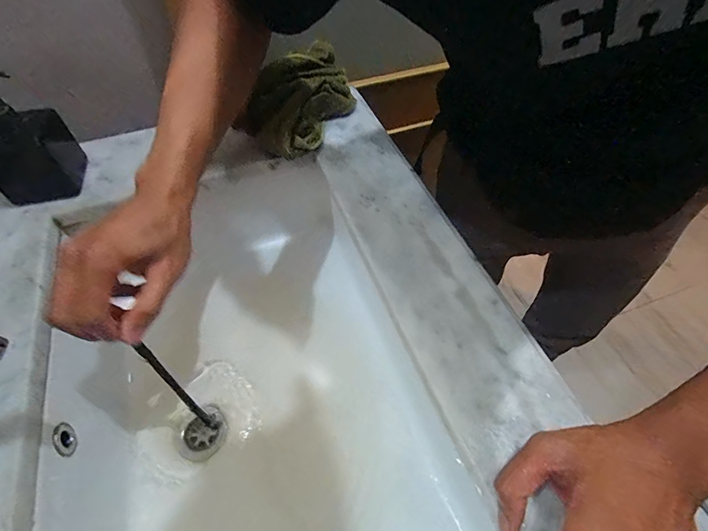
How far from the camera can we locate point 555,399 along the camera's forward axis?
0.938 feet

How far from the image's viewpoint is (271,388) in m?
0.441

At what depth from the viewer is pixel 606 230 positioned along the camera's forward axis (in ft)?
1.646

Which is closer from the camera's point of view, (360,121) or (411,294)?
(411,294)

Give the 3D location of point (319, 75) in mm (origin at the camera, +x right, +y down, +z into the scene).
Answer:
(-41, -227, 463)

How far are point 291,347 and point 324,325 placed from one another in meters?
0.048

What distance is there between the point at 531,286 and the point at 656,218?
47.0cm

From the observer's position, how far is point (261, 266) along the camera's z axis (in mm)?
532

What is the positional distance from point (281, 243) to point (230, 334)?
0.142 m

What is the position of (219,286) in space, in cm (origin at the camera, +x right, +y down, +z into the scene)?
(-17.9, 2.7, 51.5)

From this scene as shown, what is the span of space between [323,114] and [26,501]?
1.475 feet

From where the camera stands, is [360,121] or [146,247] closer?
[146,247]

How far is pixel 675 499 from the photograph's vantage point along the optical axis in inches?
8.45

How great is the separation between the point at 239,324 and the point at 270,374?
0.079 meters

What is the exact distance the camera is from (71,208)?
0.411m

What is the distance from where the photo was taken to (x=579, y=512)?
8.11 inches

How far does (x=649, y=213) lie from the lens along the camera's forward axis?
46.9 cm

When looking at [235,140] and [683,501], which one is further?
[235,140]

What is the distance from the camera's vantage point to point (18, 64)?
1.547 feet

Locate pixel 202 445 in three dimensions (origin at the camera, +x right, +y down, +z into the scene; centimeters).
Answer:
(-16.3, 19.3, 41.6)

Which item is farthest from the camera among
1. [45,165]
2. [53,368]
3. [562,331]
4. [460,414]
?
[562,331]

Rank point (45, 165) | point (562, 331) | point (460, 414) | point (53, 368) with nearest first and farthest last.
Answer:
1. point (460, 414)
2. point (53, 368)
3. point (45, 165)
4. point (562, 331)

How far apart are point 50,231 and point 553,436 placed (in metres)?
0.485
